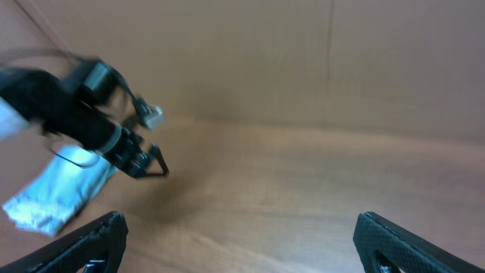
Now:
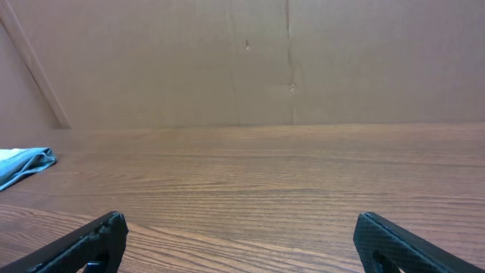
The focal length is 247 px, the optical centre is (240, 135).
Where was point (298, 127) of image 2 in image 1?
[332, 133]
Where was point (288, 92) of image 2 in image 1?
[324, 105]
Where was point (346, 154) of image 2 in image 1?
[372, 178]
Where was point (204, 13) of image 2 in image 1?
[243, 33]
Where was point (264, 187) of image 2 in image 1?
[304, 212]
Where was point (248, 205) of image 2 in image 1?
[292, 231]
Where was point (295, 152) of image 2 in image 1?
[328, 170]
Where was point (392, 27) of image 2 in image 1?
[439, 64]
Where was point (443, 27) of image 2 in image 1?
out of view
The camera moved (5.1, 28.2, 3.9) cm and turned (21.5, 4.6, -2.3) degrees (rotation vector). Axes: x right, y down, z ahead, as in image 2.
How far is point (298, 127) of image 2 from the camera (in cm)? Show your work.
Same point in image 1: (332, 133)
Lens distortion: small
Corrected for the turn = (332, 133) rotated by (-21.5, -4.6, 2.3) degrees = (314, 232)
Shift in y = 232 - 127 = 105 px
Pixels from centre = 232 - 135 = 97 px
Depth = (focal length * move down - pixels from centre * move ahead) / shift = (247 * 28.2 - 97 * 3.9) / 105 = (6965.4 - 378.3) / 105 = 6587.1 / 105 = 62.7 cm
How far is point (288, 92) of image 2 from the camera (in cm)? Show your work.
Same point in image 1: (324, 105)
Lens distortion: small
Corrected for the turn = (324, 105) rotated by (-21.5, -4.6, 2.3) degrees = (303, 202)
Shift in y = 202 - 92 = 110 px
Pixels from centre = 202 - 135 = 67 px
Depth = (focal length * move down - pixels from centre * move ahead) / shift = (247 * 28.2 - 67 * 3.9) / 110 = (6965.4 - 261.3) / 110 = 6704.1 / 110 = 60.9 cm
